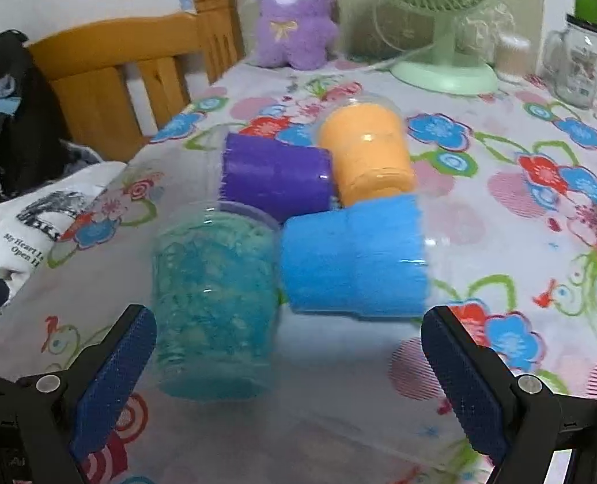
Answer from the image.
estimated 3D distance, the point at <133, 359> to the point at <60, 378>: 0.03 metres
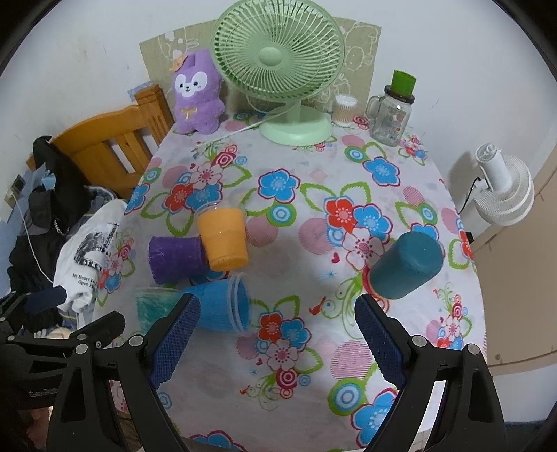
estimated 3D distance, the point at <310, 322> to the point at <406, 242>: 0.16 metres
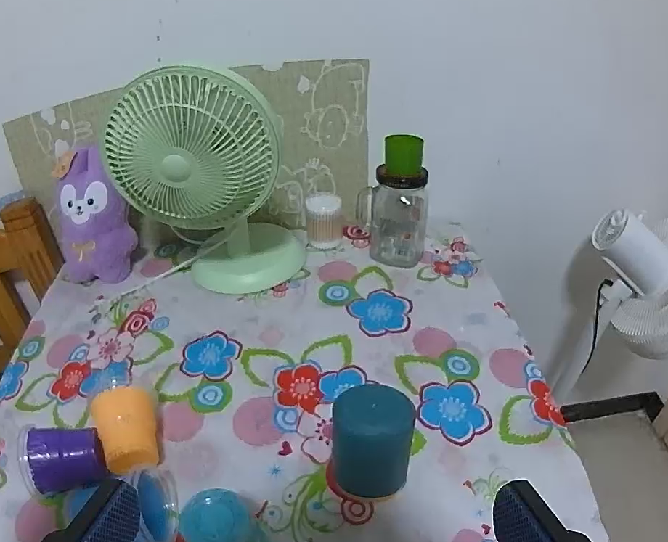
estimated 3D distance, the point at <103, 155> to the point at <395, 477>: 0.48 metres
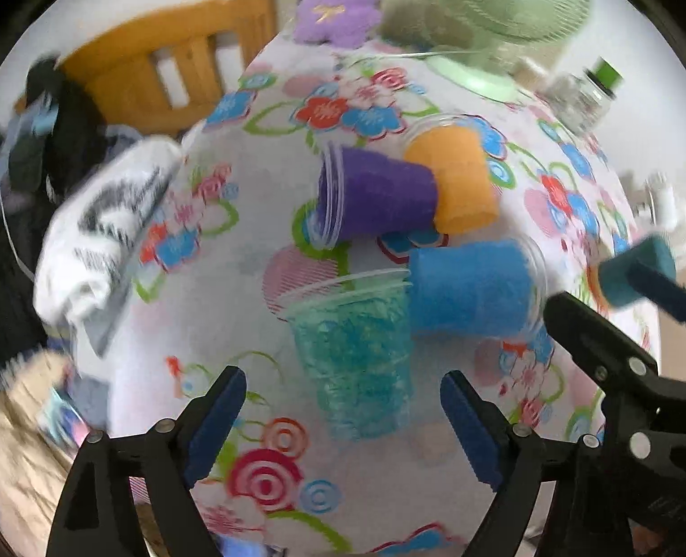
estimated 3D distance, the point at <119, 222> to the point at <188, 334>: 0.27 metres
